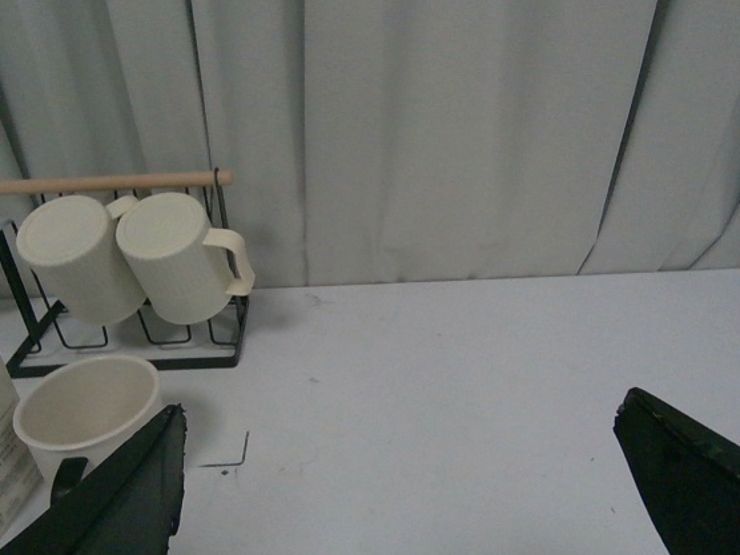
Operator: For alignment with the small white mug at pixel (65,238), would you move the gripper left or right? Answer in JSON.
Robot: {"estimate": "left"}
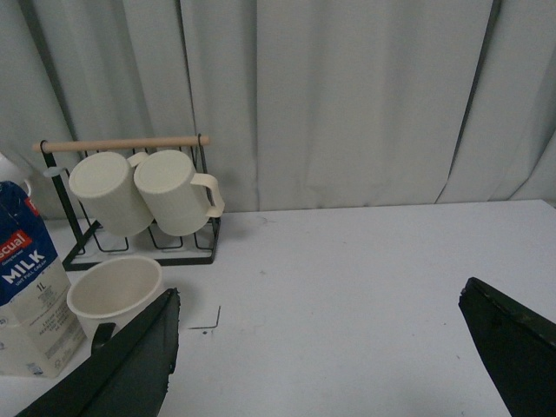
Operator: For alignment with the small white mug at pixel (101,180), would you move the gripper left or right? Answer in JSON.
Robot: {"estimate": "left"}
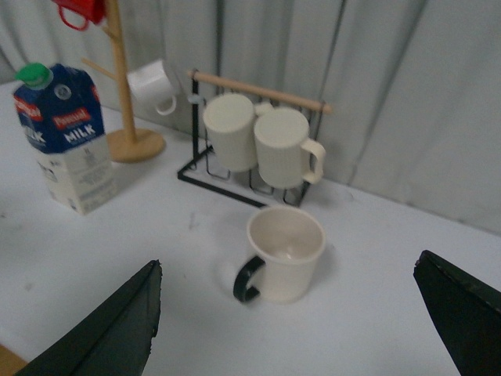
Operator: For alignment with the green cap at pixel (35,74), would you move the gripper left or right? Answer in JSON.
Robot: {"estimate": "left"}
